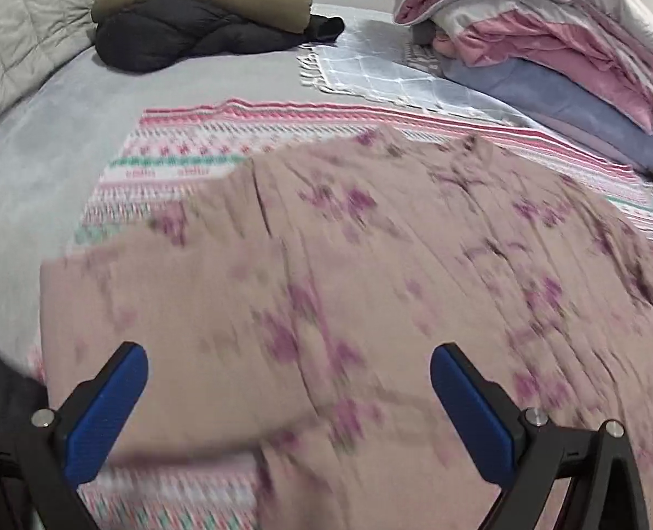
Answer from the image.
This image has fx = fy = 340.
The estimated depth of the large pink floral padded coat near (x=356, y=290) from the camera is 29.2 centimeters.
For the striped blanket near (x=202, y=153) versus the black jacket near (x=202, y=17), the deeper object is the black jacket.
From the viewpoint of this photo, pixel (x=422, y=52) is 68.4 centimeters away.
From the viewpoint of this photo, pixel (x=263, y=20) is 61.5 centimeters away.
